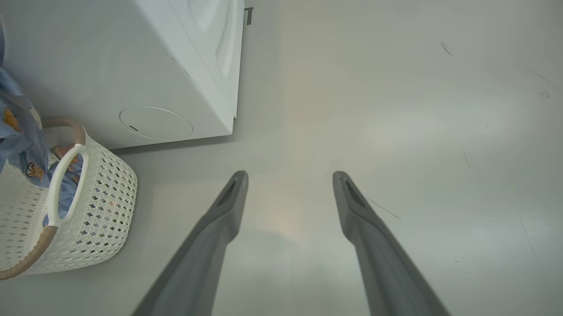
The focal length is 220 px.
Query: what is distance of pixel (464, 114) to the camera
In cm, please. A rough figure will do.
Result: 38 cm
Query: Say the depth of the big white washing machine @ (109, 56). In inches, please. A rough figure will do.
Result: 10 in
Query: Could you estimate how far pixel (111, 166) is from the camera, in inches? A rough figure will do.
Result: 14 in
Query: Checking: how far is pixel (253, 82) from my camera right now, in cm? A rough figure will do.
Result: 51 cm
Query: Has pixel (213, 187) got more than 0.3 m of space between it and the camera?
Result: yes
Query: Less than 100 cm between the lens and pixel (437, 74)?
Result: yes
